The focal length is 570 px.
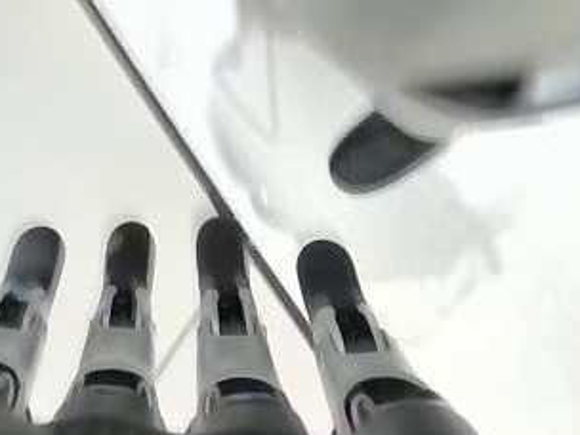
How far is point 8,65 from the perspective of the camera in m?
0.361

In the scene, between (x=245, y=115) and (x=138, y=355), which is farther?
(x=245, y=115)

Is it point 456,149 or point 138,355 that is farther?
point 456,149

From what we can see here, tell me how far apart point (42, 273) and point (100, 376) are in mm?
35

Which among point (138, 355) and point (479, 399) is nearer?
point (138, 355)

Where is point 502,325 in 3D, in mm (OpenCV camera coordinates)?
(200, 108, 635)

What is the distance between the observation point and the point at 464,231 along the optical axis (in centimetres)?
61.8

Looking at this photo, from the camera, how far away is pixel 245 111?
608 millimetres

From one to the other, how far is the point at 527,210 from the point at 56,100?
0.441m

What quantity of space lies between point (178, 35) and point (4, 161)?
0.329 meters

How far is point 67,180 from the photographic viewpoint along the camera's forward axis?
13.94 inches

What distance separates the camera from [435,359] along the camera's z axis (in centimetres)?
65.0

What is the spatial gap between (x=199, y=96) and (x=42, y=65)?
224 millimetres

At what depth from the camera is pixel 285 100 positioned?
605 mm

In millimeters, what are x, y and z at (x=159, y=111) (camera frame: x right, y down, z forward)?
(-126, -105, 553)

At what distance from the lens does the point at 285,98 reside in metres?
0.604

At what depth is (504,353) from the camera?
2.102 feet

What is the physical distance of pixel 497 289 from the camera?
628mm

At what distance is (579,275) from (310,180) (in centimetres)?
25.5

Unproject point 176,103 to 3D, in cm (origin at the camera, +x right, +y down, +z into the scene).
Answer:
(-12.0, -12.3, 61.0)

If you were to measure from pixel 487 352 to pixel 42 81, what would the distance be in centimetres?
50.4
